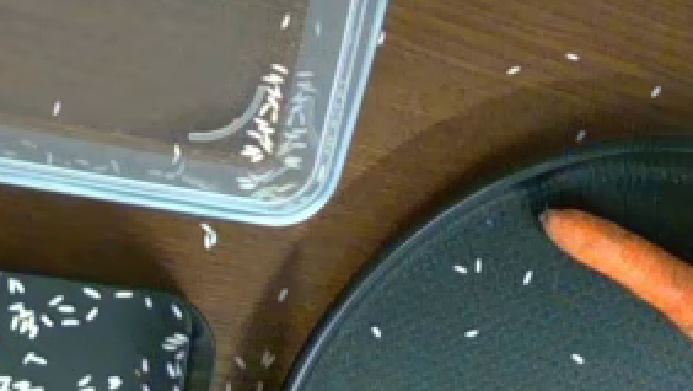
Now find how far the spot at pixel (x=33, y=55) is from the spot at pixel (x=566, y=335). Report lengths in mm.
265
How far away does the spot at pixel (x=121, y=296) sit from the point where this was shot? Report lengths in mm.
334
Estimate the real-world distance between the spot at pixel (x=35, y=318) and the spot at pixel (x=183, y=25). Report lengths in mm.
137
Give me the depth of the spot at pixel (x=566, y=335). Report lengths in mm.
372
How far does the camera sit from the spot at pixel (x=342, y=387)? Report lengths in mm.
355
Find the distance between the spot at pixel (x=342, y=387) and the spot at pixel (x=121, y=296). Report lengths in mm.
105
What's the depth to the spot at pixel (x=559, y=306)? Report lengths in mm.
369
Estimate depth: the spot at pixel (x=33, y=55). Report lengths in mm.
322
